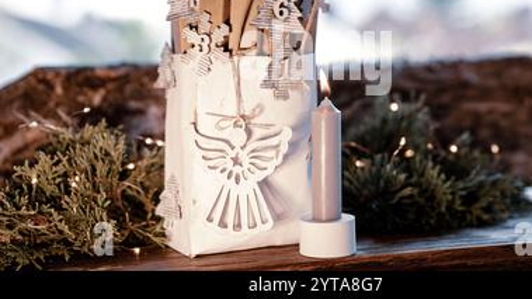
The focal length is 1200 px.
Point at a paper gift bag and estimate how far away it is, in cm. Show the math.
Location: (235, 157)
Edges: (228, 250), (243, 56)
Size in pixels = √((243 - 228)² + (250 - 56)²) = 195 px
Actual size ≈ 17.3 cm
Depth = focal length × actual size / size in pixels = 1200 × 17.3 / 195 = 106.5 cm
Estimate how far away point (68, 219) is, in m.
1.10
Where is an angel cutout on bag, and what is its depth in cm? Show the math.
Location: (242, 174)
Edges: (239, 232), (243, 118)
Size in pixels = √((243 - 239)² + (232 - 118)²) = 114 px
Actual size ≈ 10.1 cm
Depth = focal length × actual size / size in pixels = 1200 × 10.1 / 114 = 106.3 cm
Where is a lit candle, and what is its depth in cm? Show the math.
Location: (326, 159)
Edges: (322, 70), (327, 221)
Size in pixels = √((327 - 322)² + (221 - 70)²) = 151 px
Actual size ≈ 13.2 cm
Depth = focal length × actual size / size in pixels = 1200 × 13.2 / 151 = 104.9 cm
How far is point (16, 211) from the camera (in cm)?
108.3
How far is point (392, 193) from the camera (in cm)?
120.3
